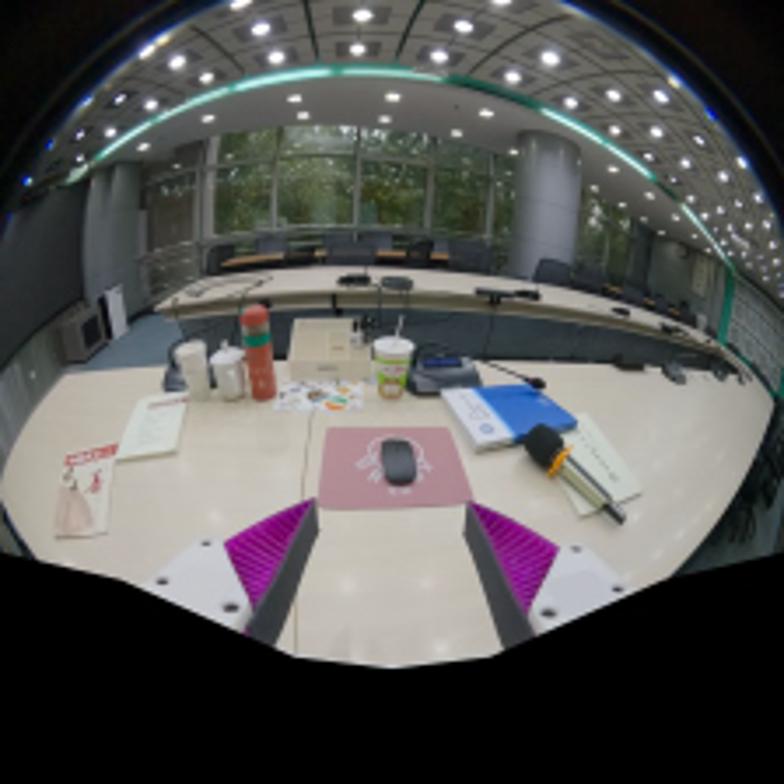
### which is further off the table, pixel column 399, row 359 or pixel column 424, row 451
pixel column 399, row 359

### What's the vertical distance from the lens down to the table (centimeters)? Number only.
40.0

